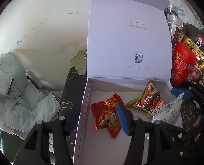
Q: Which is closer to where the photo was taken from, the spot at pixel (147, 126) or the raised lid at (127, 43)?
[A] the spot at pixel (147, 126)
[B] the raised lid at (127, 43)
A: A
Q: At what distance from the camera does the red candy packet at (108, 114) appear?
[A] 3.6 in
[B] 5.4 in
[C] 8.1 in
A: B
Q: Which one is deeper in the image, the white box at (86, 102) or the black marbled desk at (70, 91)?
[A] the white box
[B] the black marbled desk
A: B
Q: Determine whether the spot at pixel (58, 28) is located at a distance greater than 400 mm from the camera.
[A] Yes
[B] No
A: B
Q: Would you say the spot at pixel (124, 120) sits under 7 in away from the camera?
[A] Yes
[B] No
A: A
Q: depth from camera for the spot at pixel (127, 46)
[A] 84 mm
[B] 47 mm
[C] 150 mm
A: C
